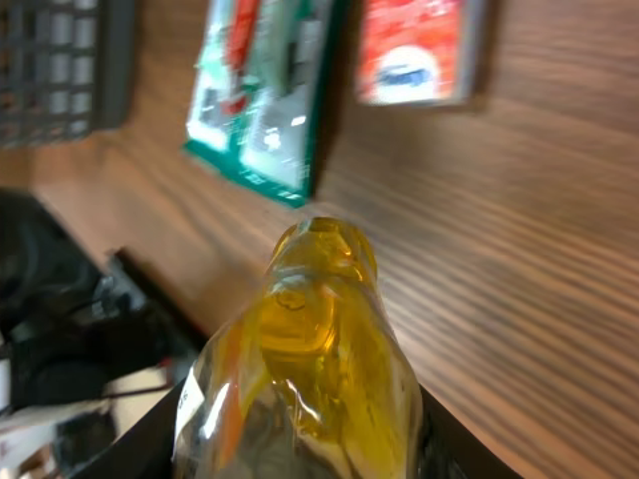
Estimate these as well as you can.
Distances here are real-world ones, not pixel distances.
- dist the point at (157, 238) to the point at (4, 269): 1743 mm
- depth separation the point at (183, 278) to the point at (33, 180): 328 mm
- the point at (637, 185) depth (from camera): 183 mm
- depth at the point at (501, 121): 216 mm
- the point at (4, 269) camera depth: 1766 mm
